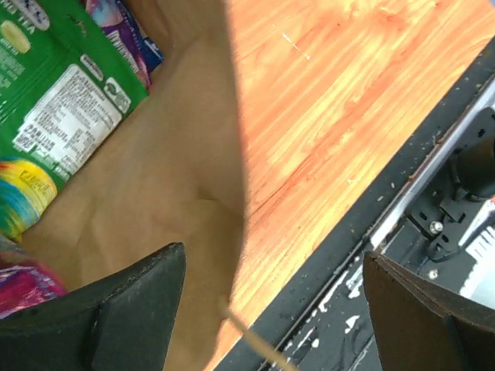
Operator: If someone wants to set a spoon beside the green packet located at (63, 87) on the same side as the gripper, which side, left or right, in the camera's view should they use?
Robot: right
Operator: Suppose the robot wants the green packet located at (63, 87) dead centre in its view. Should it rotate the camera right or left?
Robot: left
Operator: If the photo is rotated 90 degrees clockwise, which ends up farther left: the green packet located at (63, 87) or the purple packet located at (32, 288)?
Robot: the purple packet
